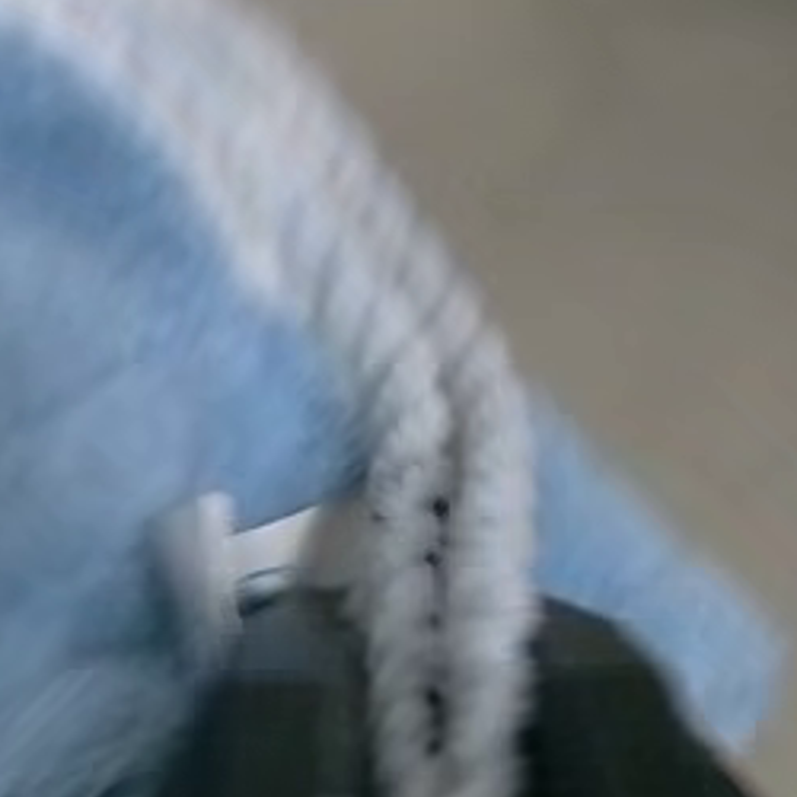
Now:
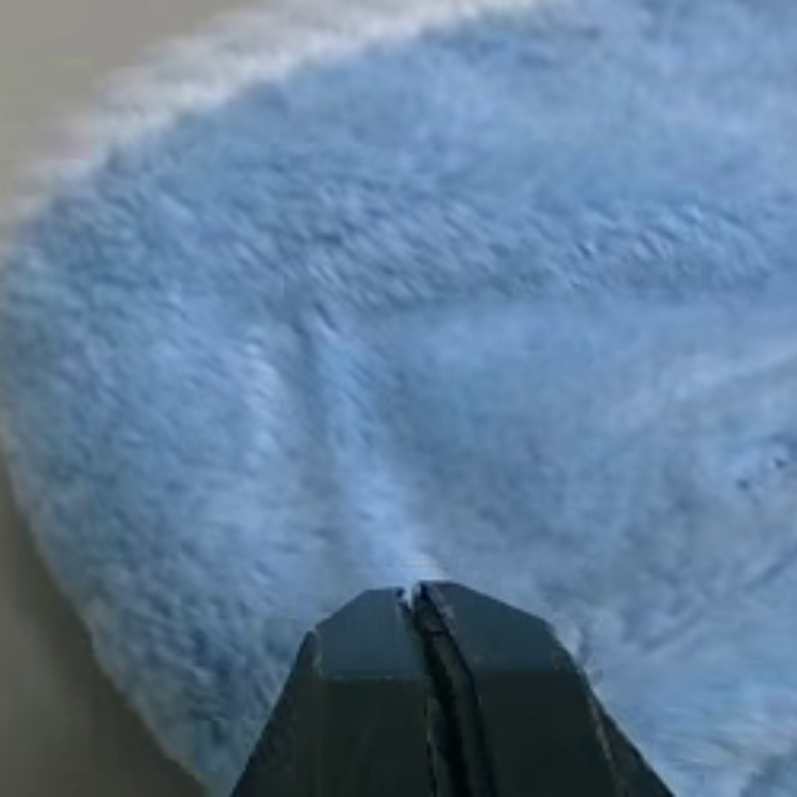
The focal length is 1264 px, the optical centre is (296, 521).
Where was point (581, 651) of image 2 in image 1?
out of view
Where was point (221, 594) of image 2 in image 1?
out of view
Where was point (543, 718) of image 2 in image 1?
on the gripper
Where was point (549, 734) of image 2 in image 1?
on the gripper
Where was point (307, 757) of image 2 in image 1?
on the gripper
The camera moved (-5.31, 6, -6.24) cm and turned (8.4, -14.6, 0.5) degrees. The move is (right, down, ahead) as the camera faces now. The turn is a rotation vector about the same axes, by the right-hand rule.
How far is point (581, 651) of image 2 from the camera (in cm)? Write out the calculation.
Match in image 1: out of view, so can't triangulate
Depth ≈ 11.0 cm
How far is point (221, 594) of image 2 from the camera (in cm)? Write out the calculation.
Match in image 1: out of view, so can't triangulate
Depth ≈ 11.1 cm
